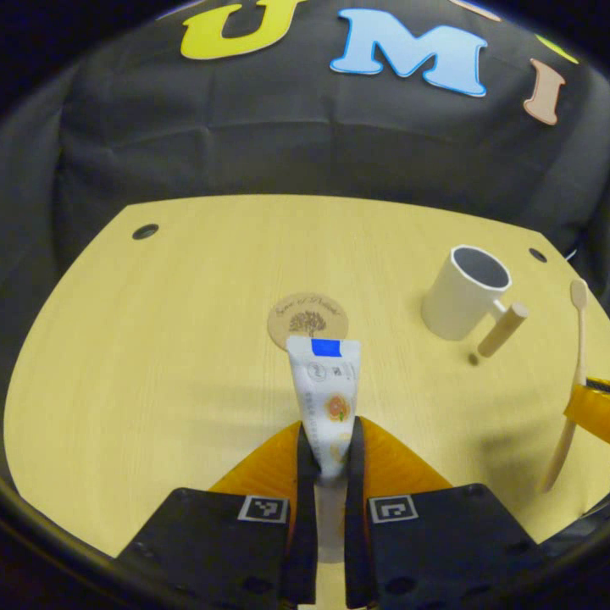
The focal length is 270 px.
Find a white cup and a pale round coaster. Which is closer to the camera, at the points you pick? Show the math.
White cup: at (471, 285), depth ~ 27.0 cm
Pale round coaster: at (306, 314), depth ~ 33.8 cm
Compare the depths: 27.0 < 33.8
Closer to the camera: white cup
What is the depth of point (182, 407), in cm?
24.0
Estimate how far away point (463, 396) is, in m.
0.286
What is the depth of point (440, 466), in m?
0.225
